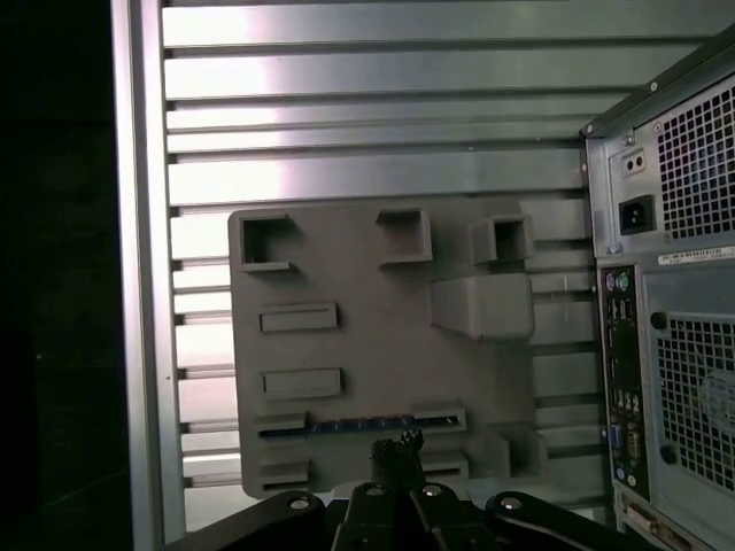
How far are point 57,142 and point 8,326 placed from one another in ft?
1.555

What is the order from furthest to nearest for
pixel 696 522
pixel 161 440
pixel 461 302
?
1. pixel 161 440
2. pixel 696 522
3. pixel 461 302

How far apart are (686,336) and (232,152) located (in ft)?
1.050

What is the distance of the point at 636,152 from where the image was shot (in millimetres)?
309

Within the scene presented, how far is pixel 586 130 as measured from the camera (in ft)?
1.109

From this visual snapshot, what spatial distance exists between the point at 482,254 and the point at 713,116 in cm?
14.8

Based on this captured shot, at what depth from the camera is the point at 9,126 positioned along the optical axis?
3.655 ft

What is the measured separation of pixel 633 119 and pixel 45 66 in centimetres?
133.9

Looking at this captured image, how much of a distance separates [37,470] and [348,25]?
129.1cm

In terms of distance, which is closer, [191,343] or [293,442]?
[293,442]

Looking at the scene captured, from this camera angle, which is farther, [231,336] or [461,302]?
[231,336]

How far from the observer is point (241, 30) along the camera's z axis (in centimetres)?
34.1

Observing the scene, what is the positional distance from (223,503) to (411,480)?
10.01 inches

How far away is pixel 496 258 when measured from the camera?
329mm

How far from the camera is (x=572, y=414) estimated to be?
0.346 meters

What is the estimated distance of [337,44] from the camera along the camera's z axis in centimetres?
34.5

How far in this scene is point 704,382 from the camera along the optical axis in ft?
0.797

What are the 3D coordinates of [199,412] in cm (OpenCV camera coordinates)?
(-12.3, 9.7, 33.0)

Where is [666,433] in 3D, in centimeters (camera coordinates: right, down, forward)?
(18.3, 9.4, 27.5)

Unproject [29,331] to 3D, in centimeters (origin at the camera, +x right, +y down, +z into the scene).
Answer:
(-84.2, 12.6, 111.7)

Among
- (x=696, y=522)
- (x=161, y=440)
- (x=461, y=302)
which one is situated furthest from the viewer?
(x=161, y=440)

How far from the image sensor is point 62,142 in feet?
3.697

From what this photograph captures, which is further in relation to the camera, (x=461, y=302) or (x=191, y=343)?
(x=191, y=343)
